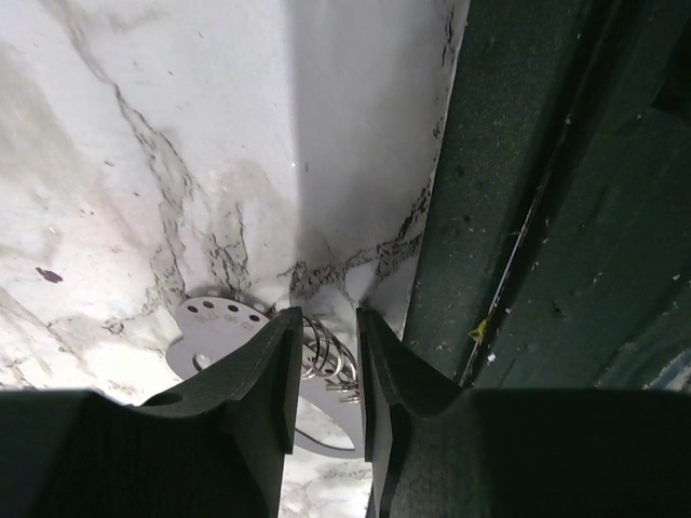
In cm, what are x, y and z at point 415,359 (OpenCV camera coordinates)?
(1.5, 2.2, 9.6)

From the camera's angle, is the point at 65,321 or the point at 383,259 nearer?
the point at 383,259

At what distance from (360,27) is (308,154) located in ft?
0.109

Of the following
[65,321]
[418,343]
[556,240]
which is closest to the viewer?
[556,240]

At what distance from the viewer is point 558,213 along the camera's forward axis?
0.362ft

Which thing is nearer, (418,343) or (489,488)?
(489,488)

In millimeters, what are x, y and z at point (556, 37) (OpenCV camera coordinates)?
(42, -46, 84)

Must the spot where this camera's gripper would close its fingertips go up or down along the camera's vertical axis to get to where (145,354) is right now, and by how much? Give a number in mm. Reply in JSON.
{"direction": "down", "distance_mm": 24}

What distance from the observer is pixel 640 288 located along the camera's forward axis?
0.401ft

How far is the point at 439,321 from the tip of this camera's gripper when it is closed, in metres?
0.039

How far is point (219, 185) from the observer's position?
0.120m

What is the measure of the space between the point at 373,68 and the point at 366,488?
0.264 meters

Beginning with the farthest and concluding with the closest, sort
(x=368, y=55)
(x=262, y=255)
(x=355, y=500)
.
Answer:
(x=355, y=500) > (x=262, y=255) > (x=368, y=55)

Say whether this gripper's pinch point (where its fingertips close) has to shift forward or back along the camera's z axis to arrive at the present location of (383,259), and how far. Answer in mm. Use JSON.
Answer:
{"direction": "back", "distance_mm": 18}

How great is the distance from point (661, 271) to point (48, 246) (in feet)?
0.656

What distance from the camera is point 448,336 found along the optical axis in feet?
0.509

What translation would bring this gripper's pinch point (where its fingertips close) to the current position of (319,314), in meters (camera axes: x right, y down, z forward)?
(-0.004, 0.000, 0.005)

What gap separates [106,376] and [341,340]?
14.0cm

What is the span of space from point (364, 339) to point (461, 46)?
3.01 inches

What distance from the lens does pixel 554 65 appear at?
0.288 feet

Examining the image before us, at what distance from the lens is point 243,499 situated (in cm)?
7.3

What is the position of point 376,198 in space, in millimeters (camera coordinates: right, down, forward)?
(7, -18, 115)

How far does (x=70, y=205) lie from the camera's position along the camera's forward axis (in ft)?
0.445

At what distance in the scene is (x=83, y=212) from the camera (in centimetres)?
13.7

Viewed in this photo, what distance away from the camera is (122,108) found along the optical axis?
0.354 feet

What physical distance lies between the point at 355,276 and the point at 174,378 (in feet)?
0.412

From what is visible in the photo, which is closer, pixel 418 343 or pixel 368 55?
pixel 368 55
